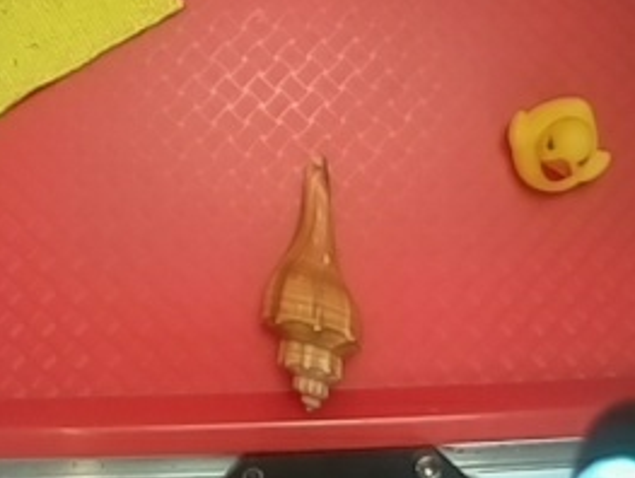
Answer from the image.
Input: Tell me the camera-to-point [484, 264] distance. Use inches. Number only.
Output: 12.2
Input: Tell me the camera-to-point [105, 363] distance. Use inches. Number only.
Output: 11.7
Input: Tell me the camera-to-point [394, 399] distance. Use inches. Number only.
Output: 11.8
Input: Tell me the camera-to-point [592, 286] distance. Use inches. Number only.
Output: 12.3
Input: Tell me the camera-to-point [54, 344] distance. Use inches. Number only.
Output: 11.7
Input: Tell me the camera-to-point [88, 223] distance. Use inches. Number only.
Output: 11.8
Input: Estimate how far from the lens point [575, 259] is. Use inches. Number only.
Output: 12.3
